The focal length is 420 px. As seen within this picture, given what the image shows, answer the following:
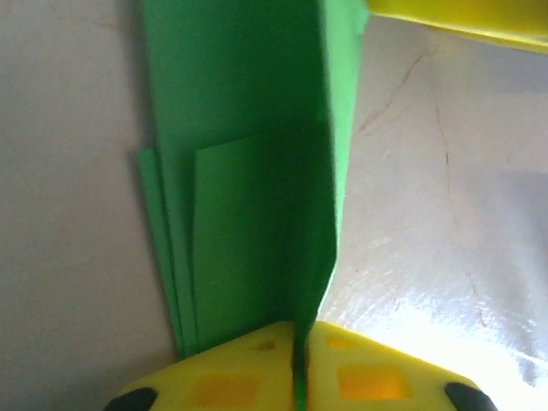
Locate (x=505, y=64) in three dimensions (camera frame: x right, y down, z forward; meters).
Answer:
(0.088, -0.053, 0.151)

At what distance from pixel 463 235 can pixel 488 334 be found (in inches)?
2.21

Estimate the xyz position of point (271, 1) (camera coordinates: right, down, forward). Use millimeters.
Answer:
(0, -39, 77)

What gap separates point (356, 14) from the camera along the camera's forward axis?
0.300 feet

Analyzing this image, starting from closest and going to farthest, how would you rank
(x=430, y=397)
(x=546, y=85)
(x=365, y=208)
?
(x=430, y=397), (x=365, y=208), (x=546, y=85)

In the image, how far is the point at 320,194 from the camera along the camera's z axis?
94 millimetres

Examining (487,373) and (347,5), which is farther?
(487,373)

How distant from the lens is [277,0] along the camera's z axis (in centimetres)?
7.8

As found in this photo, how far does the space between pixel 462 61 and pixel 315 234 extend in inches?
3.28

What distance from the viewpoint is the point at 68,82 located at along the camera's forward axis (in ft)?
0.209

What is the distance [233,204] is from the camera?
0.082 metres

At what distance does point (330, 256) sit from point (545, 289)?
175 mm

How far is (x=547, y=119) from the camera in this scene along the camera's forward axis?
0.184 metres

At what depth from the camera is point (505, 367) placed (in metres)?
0.192

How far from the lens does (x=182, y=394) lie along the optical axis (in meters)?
0.064

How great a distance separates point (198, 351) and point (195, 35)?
6.0cm

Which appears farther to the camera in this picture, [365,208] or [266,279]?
[365,208]

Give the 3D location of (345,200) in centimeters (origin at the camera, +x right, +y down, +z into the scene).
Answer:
(1.8, -0.1, 10.6)

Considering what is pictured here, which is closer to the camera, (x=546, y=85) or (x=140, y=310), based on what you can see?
(x=140, y=310)

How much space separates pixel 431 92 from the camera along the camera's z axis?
12.3 centimetres

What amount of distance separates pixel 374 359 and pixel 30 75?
2.77 inches

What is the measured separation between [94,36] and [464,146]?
12.0cm

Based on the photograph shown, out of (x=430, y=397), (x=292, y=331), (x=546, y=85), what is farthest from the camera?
(x=546, y=85)
